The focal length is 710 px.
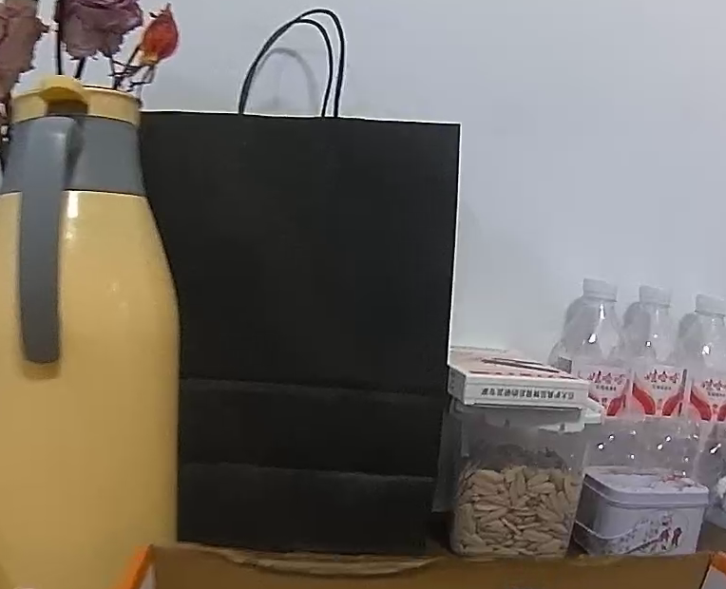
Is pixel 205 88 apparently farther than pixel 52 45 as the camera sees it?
Yes

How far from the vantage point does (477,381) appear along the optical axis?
0.476m

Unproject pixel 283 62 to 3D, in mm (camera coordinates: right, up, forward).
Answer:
(-65, 208, 607)

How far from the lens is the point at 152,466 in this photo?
38.8 cm

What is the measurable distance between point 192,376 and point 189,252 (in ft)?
0.300

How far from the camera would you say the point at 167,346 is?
40.2 cm

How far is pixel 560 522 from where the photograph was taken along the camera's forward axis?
51.5cm

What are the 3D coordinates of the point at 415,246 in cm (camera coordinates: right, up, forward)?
(3.8, 3.5, 51.0)

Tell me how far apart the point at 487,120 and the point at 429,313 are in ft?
0.737

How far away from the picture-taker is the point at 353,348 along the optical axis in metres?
0.511

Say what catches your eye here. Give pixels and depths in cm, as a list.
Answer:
- yellow jug (71,395): 34.8 cm
- black bag (314,329): 51.1 cm

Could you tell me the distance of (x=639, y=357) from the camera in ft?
2.065

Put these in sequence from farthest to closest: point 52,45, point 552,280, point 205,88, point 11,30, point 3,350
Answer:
1. point 552,280
2. point 205,88
3. point 52,45
4. point 11,30
5. point 3,350

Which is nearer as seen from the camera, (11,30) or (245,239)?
(11,30)

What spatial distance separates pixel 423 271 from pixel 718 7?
0.486m

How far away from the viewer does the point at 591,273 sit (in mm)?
651

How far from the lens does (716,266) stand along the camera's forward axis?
2.193ft

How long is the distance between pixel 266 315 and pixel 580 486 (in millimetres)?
272
